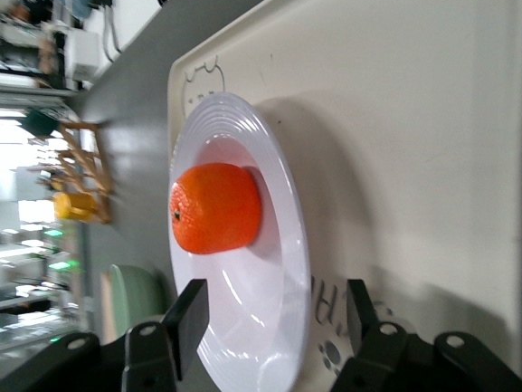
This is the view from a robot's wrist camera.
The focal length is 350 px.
The orange at pixel (x=215, y=208) is roughly 0.06 m across.
The estimated depth of the orange at pixel (x=215, y=208) from the camera is 0.23 m.
